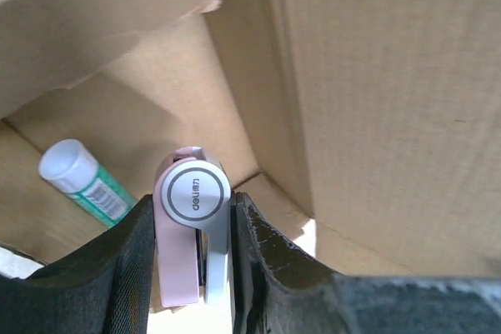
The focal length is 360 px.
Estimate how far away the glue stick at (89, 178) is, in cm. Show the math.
True size ~ 1.8 cm
Endpoints: (71, 197), (102, 166)
Size in the image = sqrt((102 - 71)**2 + (197 - 166)**2) = 44 px
Depth = focal length * true size / size in the image = 360 * 1.8 / 44 = 14.7 cm
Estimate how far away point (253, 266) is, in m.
0.082
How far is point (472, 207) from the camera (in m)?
0.114
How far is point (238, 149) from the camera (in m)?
0.217
